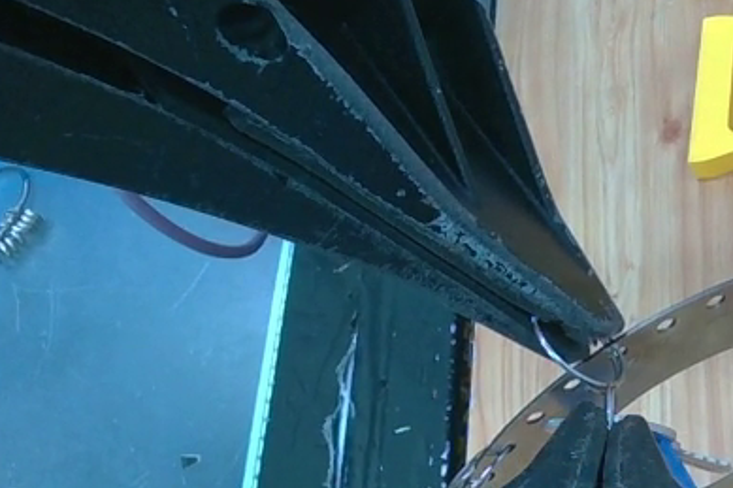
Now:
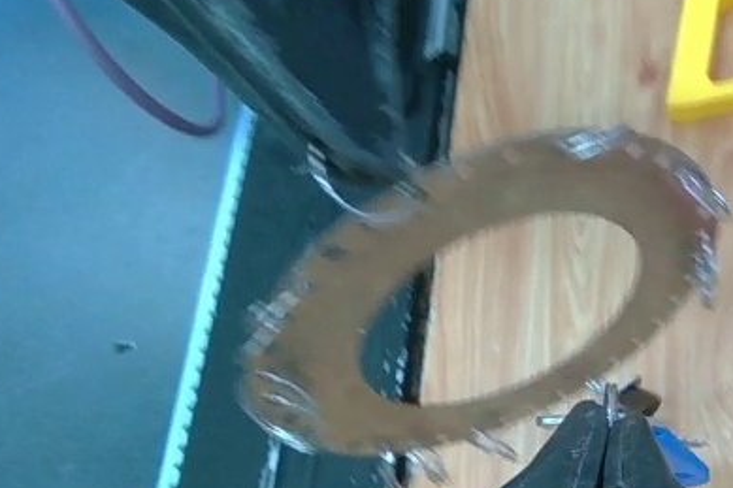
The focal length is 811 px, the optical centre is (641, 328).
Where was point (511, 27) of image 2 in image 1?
[533, 101]
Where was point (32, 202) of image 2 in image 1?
[109, 325]
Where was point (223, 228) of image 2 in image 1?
[274, 334]
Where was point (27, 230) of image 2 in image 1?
[105, 353]
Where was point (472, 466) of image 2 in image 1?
out of view
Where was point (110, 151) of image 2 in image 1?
[173, 269]
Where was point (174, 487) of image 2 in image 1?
out of view
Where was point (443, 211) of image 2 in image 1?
moved
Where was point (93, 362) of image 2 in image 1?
[164, 477]
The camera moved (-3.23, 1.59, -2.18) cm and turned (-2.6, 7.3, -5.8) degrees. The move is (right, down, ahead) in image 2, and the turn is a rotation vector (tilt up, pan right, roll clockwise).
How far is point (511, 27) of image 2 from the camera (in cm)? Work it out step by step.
Same point in image 1: (533, 101)
Lens distortion: small
With the camera's turn undone = (533, 101) rotated by (2.6, -7.3, 5.8) degrees = (450, 39)
Disparity in x = 450 - 511 = -61 px
Pixels from centre = 450 - 641 = -191 px
Depth = (focal length * move right - pixels from centre * move ahead) / disparity = (811 * (-3.23) - (-191) * (-2.18)) / (-61) = (-2619.53 - 416.38) / (-61) = -3035.91 / (-61) = 49.8 cm
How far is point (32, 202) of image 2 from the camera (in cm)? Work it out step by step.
Same point in image 1: (109, 325)
Lens distortion: too large to triangulate
Depth by eye: about 50.7 cm
